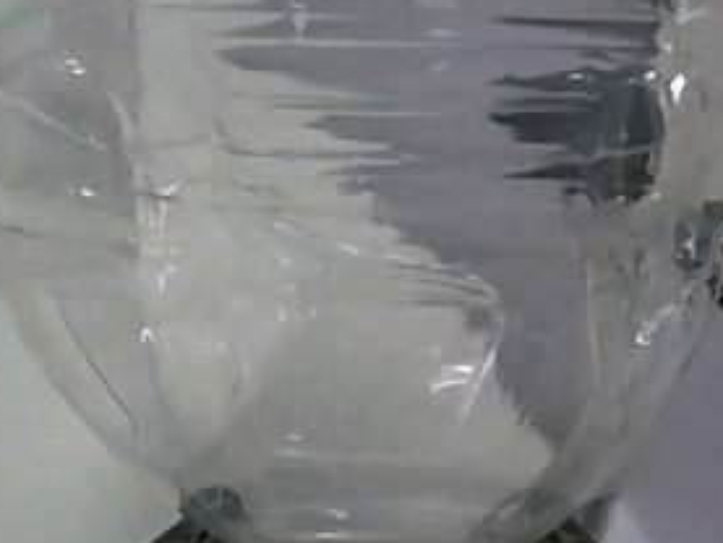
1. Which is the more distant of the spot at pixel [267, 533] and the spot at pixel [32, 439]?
The spot at pixel [32, 439].
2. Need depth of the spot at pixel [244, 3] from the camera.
8.5 centimetres.
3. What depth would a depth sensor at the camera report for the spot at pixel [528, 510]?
9.4 centimetres.
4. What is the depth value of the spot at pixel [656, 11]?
8.5 centimetres.
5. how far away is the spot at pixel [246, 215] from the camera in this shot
8.6 centimetres.
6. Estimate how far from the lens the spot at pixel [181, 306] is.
8.7 centimetres.
